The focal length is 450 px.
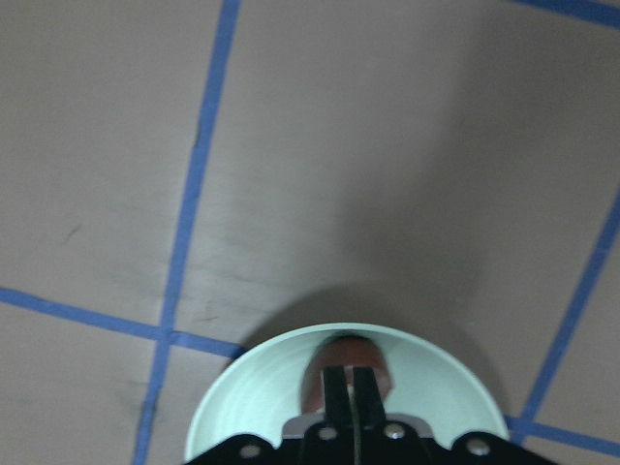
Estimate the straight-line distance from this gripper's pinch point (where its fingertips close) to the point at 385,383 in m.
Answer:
0.103

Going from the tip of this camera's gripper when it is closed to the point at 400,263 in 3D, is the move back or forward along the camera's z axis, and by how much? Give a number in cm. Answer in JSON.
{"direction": "forward", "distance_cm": 11.6}

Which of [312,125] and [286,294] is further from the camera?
[286,294]

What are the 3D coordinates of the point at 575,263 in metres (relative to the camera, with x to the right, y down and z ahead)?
(0.160, 0.020, 0.274)

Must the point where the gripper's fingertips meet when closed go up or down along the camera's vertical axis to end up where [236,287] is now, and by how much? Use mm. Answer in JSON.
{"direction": "up", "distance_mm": 23}

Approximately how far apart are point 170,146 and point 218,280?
0.086 m

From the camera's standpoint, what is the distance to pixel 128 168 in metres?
0.269

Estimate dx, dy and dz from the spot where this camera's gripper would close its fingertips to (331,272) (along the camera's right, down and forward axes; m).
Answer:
(-0.001, -0.033, 0.119)

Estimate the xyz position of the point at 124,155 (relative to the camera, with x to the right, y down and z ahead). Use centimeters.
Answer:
(-11.3, -4.6, 26.8)

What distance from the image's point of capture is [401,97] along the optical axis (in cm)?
25.7

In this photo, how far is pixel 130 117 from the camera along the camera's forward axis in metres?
0.263

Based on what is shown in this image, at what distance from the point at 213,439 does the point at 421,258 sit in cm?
17.3

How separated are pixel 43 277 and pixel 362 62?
0.780 feet

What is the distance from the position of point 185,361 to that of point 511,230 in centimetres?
22.2

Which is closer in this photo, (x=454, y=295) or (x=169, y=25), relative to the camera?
(x=169, y=25)

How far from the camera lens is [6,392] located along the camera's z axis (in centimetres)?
30.2

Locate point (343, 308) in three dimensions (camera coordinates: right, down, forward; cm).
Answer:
(1.8, 4.9, 28.4)

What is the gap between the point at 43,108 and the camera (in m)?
0.263

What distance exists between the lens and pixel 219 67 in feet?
0.839

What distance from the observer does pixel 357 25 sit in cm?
24.9

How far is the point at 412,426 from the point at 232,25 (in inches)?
8.84

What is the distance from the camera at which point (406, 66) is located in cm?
25.3

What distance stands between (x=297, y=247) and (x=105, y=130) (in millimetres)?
134

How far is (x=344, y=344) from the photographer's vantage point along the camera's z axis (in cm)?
26.6
